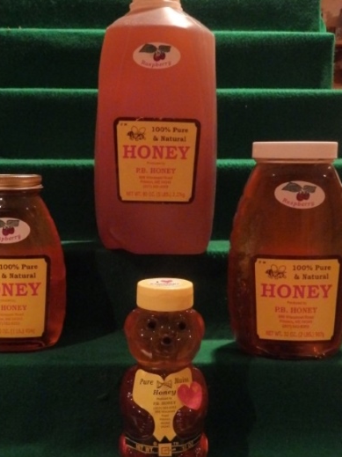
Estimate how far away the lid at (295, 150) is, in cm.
45.1
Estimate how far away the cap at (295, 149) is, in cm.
45.1
